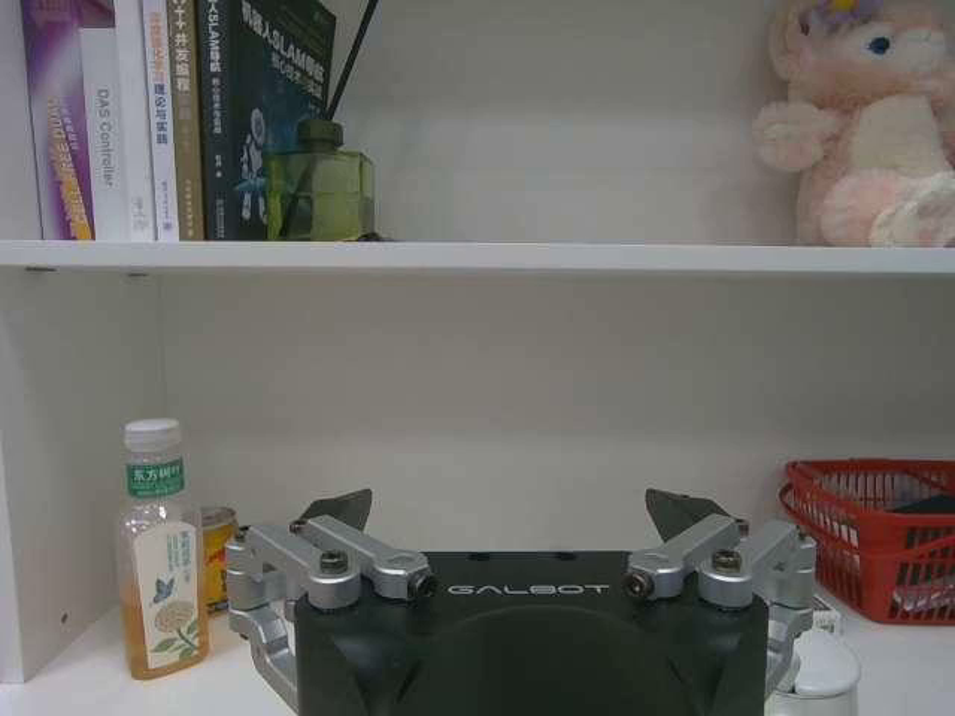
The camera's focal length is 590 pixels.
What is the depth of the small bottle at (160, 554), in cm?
48.3
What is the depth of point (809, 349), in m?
0.681
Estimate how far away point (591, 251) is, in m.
0.426
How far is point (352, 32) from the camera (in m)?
0.629
